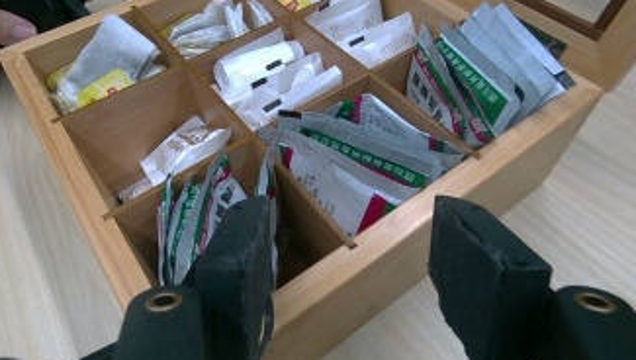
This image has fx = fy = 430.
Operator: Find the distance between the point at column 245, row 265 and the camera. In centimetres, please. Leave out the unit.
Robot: 7.2
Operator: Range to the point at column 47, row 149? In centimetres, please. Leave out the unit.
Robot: 19.4
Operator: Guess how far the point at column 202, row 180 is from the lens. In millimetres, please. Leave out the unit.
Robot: 187
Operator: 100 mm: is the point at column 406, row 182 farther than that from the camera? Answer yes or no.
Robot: yes
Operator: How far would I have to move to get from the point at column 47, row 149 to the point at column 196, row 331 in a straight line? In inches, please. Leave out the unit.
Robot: 6.9
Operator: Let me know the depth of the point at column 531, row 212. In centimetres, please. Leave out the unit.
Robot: 25.3
